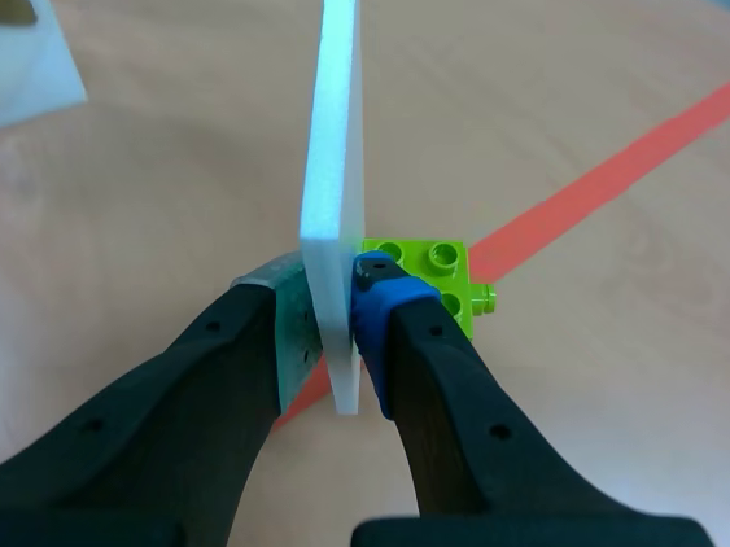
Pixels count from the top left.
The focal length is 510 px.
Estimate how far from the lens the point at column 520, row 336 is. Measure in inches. 8.4 in
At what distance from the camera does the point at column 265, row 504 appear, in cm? 17.1 cm
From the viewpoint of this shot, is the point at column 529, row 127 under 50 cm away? yep
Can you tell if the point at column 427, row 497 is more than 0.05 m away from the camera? yep
